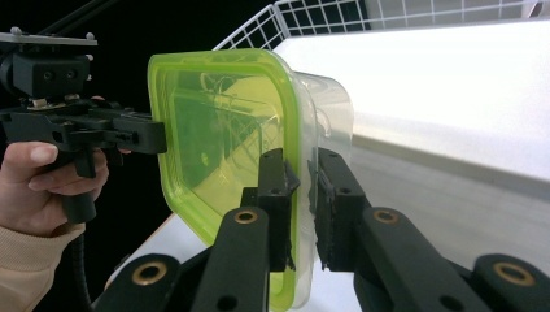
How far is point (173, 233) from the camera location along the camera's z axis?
0.53 meters

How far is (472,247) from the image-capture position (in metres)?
0.29

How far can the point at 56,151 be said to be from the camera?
0.20m

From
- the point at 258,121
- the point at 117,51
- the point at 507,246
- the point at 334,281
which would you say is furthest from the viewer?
the point at 117,51

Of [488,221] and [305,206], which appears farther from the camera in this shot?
[488,221]

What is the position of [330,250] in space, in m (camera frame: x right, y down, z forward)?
(0.015, 0.026, 0.077)

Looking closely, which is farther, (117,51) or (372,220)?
(117,51)

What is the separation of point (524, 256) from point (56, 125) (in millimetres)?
412

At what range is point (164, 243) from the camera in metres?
0.52

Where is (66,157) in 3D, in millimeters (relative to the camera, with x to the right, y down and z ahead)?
(-168, 2, 227)

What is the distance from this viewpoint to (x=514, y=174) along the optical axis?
322 mm

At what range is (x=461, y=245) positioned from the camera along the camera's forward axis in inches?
11.66

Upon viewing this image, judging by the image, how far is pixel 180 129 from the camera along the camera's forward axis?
0.21 meters

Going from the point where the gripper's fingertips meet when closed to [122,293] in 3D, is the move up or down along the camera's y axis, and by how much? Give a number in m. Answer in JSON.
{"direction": "down", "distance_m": 0.017}

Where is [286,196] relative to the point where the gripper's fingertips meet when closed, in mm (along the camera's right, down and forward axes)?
(-6, 4, -37)

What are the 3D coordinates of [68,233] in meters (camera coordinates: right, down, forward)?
(-0.227, 0.085, 0.307)

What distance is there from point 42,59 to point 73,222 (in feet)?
0.49

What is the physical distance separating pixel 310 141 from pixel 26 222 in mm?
316

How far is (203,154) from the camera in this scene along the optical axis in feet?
0.68

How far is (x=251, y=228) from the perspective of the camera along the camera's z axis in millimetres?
65

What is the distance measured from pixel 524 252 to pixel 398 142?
20.4 cm

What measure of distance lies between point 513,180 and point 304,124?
346 mm

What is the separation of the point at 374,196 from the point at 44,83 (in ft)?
1.23

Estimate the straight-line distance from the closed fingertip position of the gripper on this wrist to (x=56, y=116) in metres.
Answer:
0.21

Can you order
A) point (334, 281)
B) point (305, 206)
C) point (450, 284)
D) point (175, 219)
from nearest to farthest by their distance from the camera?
point (450, 284), point (305, 206), point (334, 281), point (175, 219)

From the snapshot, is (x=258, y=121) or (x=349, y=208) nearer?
(x=349, y=208)

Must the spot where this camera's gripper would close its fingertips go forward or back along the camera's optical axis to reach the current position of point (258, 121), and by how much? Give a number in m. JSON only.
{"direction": "forward", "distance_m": 0.053}
